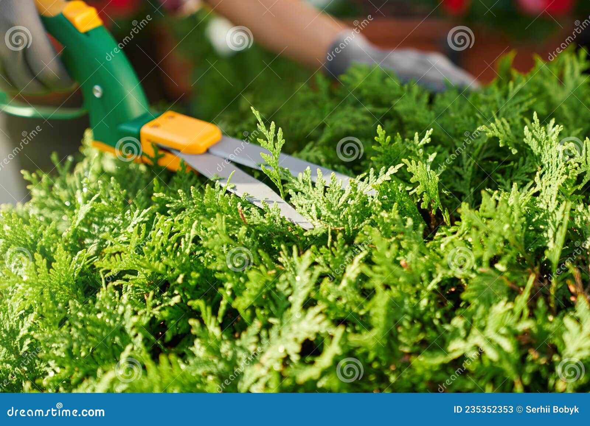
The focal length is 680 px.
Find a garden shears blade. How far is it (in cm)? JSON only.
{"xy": [243, 185], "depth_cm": 56.5}
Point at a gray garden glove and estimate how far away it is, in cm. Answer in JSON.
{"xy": [397, 62], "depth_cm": 76.2}
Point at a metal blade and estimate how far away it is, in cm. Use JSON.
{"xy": [255, 159], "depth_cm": 59.2}
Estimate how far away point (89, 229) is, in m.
0.567
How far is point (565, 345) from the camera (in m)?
0.442
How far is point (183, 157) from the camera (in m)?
0.608
